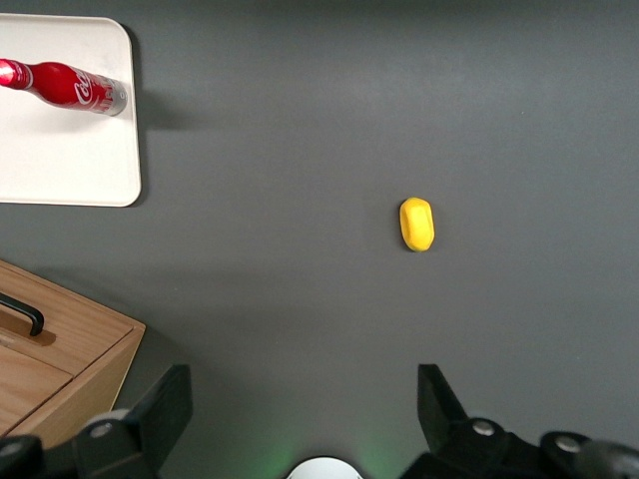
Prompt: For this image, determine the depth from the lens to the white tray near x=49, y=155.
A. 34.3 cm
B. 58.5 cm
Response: B.

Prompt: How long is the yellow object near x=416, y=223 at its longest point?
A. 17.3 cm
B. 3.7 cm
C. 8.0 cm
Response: C.

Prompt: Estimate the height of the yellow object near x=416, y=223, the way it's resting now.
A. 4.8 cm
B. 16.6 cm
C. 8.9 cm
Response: A.

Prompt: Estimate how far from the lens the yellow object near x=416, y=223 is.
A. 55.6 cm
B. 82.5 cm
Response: A.

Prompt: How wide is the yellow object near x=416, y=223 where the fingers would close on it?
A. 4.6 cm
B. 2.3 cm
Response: A.

